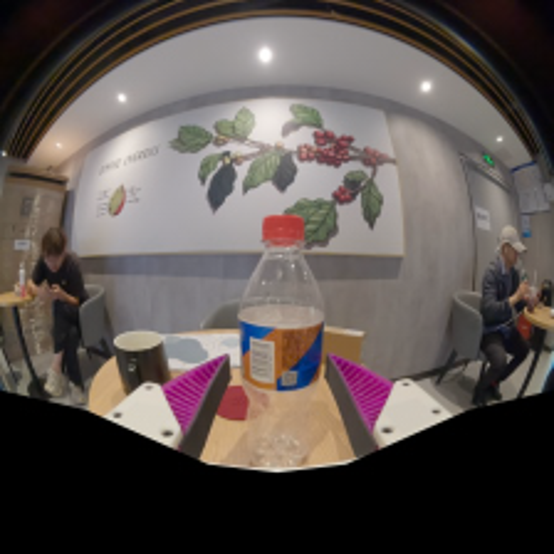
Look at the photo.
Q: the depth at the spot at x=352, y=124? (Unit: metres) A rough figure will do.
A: 1.20 metres.
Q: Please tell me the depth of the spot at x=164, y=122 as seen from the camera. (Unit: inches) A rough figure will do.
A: 49 inches.
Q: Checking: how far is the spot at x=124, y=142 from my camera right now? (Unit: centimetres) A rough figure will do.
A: 128 centimetres.
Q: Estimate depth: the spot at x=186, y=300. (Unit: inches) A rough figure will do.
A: 56 inches.
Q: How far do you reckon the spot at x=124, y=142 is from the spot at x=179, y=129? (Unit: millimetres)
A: 645 millimetres.
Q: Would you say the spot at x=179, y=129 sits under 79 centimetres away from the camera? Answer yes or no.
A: No.
